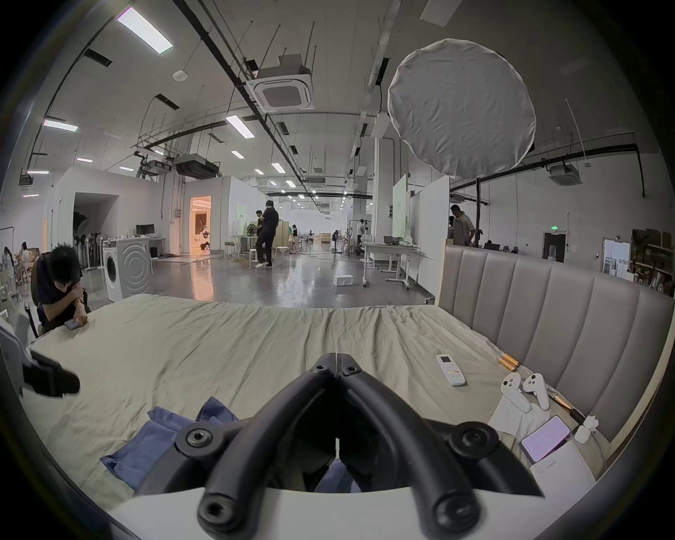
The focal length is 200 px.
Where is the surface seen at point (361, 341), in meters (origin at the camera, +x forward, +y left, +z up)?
(0.682, -0.086, -0.254)

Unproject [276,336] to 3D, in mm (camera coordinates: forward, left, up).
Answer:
(683, 223, -243)

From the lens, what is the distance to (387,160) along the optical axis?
17.961 ft

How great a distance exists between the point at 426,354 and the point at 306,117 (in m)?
7.28

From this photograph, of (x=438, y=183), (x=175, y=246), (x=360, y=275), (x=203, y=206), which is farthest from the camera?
(x=203, y=206)

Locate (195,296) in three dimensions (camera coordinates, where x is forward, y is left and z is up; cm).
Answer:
(245.8, 209.7, -38.6)

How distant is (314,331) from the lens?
0.74 m

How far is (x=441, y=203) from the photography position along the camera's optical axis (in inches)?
97.63

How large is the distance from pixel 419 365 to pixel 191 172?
7.83 m

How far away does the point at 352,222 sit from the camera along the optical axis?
6.93 m

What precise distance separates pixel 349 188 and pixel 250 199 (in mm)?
4007

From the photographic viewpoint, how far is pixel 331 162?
7276 millimetres

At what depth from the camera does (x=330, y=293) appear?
2.95m

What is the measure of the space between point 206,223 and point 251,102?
5029 millimetres

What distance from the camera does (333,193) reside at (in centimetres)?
700.9

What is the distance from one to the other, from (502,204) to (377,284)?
7184mm

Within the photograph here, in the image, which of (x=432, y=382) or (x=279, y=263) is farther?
(x=279, y=263)

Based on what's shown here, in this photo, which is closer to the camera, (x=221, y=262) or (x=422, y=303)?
(x=422, y=303)

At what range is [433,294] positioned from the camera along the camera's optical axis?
2.70 meters

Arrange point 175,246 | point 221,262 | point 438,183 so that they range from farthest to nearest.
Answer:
point 175,246 > point 221,262 > point 438,183

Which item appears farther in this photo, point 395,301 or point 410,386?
point 395,301

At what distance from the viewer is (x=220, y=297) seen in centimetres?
250.8

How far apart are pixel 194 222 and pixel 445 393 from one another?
8.49 meters
